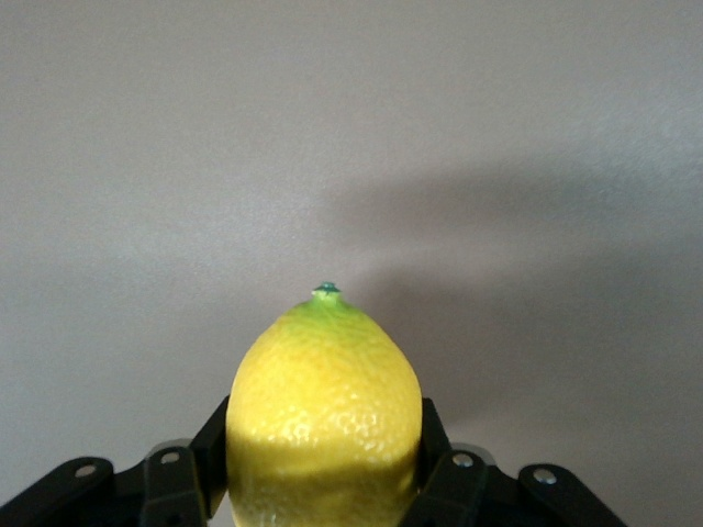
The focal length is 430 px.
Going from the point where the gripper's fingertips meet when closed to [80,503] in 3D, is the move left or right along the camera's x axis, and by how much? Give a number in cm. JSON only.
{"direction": "left", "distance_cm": 5.2}

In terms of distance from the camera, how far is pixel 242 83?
0.694ft

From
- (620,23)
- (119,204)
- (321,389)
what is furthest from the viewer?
(119,204)

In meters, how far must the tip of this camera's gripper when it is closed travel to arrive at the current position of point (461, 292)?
0.098

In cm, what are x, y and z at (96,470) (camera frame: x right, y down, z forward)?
(-6.4, 5.0, 10.5)

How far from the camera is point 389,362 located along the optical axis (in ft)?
0.410

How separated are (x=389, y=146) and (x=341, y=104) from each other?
0.103ft

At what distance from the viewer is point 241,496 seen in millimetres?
117

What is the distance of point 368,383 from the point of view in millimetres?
116

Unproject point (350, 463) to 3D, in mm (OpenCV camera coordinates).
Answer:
(-1, 51, 109)

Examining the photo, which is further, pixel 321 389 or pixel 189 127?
pixel 189 127

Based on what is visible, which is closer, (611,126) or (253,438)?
(253,438)

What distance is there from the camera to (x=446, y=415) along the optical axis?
0.745ft

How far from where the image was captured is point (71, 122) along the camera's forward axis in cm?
22.1

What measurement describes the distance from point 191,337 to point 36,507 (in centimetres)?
14.3

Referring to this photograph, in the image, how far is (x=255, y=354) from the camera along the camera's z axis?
12.9 centimetres

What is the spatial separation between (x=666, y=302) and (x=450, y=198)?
0.392 feet

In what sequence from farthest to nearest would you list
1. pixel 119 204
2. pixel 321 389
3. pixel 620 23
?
pixel 119 204 → pixel 620 23 → pixel 321 389

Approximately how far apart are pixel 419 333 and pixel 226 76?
16.3cm

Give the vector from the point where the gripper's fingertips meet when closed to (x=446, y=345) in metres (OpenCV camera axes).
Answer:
(0.058, -0.022, 0.058)

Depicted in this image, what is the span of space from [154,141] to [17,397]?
17.1cm

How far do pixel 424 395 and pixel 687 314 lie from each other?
0.450 ft

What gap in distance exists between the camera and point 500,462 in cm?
22.8

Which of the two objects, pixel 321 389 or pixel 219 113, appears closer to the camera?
pixel 321 389

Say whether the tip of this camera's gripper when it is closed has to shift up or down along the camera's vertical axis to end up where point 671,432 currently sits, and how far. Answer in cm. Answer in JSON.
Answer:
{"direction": "down", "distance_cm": 2.3}

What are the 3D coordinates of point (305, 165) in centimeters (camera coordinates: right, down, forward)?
(-2.5, -5.2, 21.5)

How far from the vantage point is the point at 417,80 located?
0.673 feet
